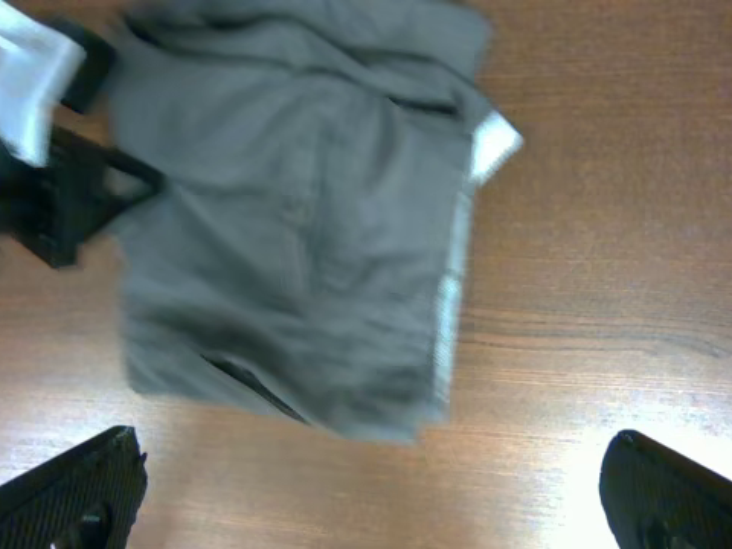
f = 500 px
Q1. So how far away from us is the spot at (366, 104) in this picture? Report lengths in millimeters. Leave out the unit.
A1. 371

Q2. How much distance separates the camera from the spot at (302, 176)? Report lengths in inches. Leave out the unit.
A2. 15.2

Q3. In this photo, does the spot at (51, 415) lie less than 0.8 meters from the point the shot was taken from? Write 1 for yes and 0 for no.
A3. 1

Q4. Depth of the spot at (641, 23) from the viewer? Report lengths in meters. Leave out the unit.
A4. 0.343

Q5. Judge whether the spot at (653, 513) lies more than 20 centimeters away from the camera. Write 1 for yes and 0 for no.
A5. 0

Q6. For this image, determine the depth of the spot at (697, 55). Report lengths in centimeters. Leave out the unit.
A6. 33.9

